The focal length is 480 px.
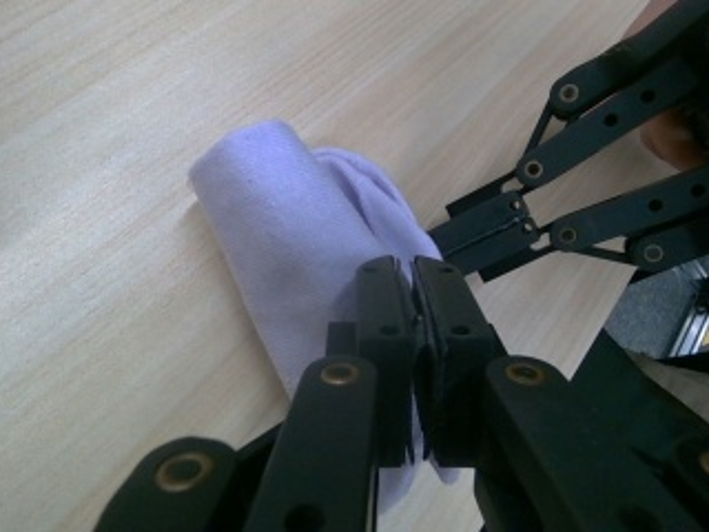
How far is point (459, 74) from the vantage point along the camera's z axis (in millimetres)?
193

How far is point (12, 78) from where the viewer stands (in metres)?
0.13

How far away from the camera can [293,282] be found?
10.5cm

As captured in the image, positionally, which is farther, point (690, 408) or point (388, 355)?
point (690, 408)

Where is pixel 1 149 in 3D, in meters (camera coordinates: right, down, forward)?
(-0.091, -0.030, 0.123)

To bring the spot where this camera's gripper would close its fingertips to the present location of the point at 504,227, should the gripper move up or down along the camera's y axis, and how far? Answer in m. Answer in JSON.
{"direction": "up", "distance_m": 0.019}

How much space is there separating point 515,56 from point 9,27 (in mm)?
183

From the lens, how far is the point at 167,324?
0.441 feet

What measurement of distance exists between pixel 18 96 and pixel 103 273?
51 mm

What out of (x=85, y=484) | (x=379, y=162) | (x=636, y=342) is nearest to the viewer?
(x=85, y=484)

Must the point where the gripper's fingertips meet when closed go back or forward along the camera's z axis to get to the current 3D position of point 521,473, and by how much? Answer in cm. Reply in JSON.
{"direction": "back", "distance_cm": 5.9}

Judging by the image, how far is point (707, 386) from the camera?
0.38 metres

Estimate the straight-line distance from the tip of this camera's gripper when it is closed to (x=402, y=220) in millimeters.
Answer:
27

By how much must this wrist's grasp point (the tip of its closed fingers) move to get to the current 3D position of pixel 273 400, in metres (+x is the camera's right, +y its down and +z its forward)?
(-0.035, 0.033, 0.031)

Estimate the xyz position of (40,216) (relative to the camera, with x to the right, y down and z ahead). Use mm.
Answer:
(-82, -13, 125)

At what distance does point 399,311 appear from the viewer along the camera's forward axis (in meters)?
0.08

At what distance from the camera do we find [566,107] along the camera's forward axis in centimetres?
13.3

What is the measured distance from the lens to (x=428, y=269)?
94 millimetres

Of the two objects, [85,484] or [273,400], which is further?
[273,400]

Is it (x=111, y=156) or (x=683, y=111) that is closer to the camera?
(x=111, y=156)

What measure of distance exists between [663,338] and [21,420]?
1.47 meters

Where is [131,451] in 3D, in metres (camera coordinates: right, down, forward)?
(-0.059, 0.049, 0.127)

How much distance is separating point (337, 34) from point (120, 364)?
13.0cm

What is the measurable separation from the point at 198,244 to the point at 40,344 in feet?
0.15

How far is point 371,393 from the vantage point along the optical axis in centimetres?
6.1

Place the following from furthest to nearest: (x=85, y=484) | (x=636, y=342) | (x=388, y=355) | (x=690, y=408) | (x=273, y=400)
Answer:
1. (x=636, y=342)
2. (x=690, y=408)
3. (x=273, y=400)
4. (x=85, y=484)
5. (x=388, y=355)

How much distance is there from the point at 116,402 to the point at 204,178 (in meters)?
0.07
